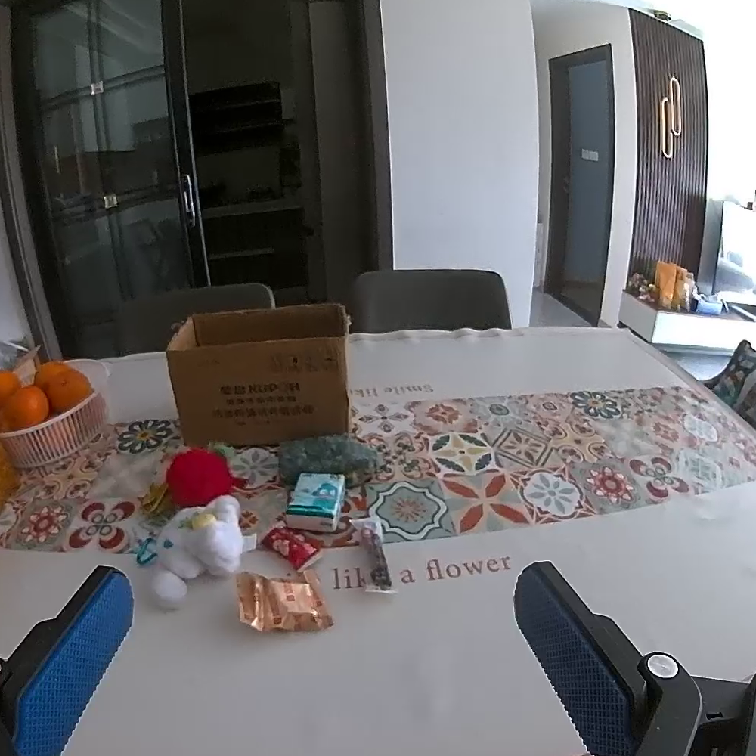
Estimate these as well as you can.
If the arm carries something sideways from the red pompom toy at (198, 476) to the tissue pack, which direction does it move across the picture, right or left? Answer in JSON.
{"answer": "right"}
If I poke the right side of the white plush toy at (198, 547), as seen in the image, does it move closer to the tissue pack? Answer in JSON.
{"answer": "no"}
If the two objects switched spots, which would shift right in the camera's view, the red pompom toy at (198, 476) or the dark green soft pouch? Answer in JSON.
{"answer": "the red pompom toy"}
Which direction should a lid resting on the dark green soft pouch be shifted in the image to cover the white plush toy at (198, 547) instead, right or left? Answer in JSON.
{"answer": "left"}
